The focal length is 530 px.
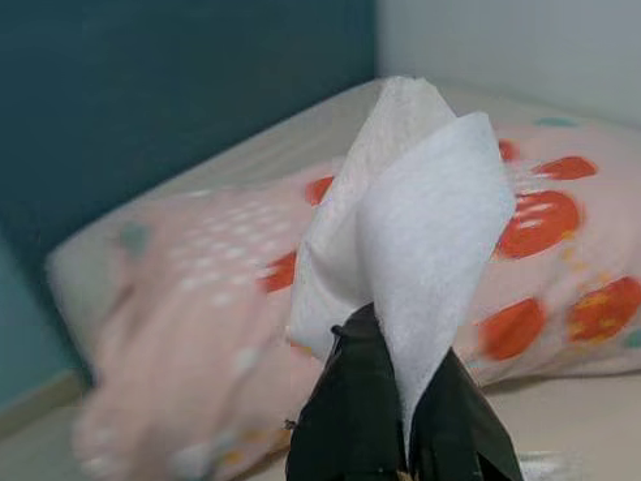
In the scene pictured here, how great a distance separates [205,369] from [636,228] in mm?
372

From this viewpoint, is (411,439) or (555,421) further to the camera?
(555,421)

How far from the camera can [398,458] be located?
0.06 metres

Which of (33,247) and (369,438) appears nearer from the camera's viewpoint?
(369,438)

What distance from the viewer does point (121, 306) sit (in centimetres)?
62.1

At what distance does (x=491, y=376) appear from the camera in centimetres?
43.4

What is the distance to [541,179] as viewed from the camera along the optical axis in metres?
0.49

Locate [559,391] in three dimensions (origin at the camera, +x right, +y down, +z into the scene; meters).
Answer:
(0.217, 0.137, 0.471)

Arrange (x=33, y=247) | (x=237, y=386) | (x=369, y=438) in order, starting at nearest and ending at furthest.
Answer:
1. (x=369, y=438)
2. (x=237, y=386)
3. (x=33, y=247)

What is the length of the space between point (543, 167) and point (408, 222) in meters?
0.47

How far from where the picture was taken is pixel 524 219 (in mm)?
450

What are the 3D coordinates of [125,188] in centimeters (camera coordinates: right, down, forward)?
(-33.3, -8.9, 91.7)

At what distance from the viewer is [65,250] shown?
84.1 centimetres

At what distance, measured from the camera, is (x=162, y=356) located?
1.398ft

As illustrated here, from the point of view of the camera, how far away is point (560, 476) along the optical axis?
1.334 ft

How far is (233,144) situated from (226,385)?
2.265 feet

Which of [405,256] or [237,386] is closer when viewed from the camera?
[405,256]

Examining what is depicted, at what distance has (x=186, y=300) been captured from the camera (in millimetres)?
447

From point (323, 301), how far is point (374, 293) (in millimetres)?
44

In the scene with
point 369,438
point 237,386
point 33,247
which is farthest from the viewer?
point 33,247

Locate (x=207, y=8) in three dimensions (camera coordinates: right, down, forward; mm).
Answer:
(-187, -385, 893)

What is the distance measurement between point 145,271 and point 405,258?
50.1 centimetres
